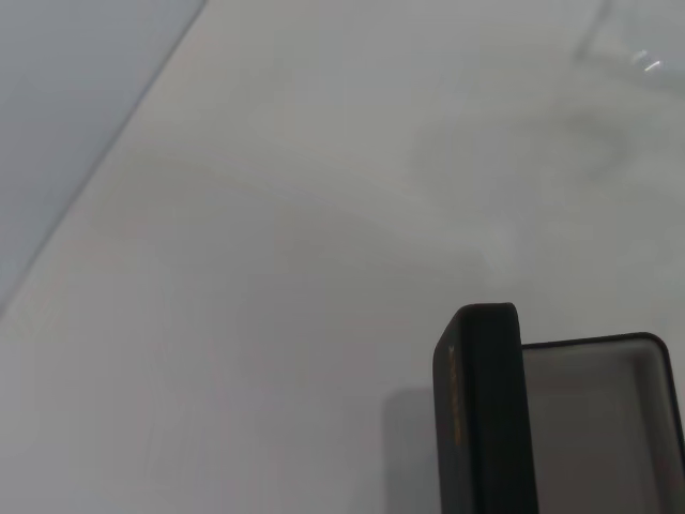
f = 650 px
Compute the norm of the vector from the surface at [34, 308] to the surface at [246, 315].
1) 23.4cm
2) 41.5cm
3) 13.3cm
3
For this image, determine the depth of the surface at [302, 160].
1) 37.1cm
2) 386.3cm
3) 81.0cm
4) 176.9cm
1
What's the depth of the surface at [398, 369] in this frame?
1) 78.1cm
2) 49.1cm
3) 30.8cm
3
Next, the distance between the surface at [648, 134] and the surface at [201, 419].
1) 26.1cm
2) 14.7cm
1
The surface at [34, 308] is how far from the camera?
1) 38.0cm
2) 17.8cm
1
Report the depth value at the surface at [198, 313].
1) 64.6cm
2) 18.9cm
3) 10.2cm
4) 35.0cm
4
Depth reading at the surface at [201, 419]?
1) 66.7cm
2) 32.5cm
2
